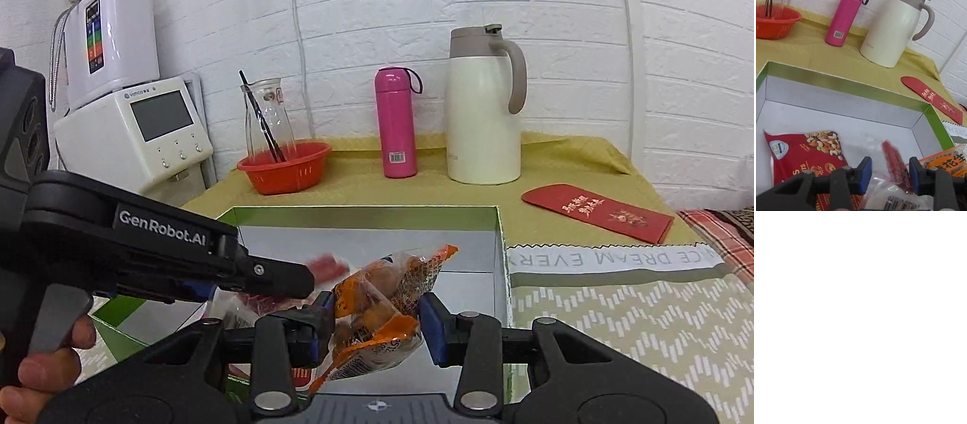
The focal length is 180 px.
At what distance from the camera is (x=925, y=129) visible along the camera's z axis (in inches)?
11.84

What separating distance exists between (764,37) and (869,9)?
34.4 centimetres

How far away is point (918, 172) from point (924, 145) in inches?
8.31

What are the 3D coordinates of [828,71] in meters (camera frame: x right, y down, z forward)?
(-0.078, -0.079, 0.405)

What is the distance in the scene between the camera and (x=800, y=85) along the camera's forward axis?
9.83 inches

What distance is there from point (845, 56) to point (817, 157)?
36.2 centimetres

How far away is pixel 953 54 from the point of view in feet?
2.217

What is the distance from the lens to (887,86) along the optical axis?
46.1 centimetres

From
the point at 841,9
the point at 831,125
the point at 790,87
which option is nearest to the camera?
the point at 790,87

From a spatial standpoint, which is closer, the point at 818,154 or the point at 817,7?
the point at 818,154

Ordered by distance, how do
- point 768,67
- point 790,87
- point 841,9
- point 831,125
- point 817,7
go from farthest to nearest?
1. point 817,7
2. point 841,9
3. point 831,125
4. point 790,87
5. point 768,67

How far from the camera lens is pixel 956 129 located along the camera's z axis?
0.417 metres

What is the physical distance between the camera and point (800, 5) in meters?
0.503

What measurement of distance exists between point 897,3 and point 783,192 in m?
0.523

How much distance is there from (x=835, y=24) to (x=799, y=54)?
0.161m

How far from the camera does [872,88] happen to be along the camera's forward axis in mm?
269

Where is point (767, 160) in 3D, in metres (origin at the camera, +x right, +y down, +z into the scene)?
(-0.115, 0.062, 0.187)

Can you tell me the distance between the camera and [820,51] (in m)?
0.473

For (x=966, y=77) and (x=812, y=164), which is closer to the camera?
(x=812, y=164)

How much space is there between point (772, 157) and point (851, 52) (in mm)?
438

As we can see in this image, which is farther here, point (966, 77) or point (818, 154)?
point (966, 77)

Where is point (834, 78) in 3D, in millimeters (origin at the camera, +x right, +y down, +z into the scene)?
(-39, -38, 251)

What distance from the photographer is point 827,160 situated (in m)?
0.206
